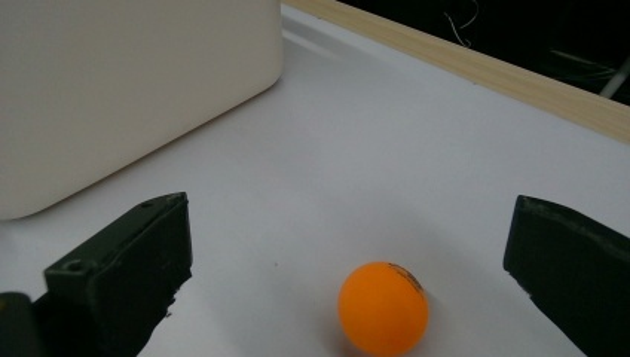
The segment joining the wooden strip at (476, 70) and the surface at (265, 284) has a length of 30.7 cm.
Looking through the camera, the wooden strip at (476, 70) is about 33.8 cm away.
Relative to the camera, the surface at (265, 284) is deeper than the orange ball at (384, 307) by 4.3 cm.
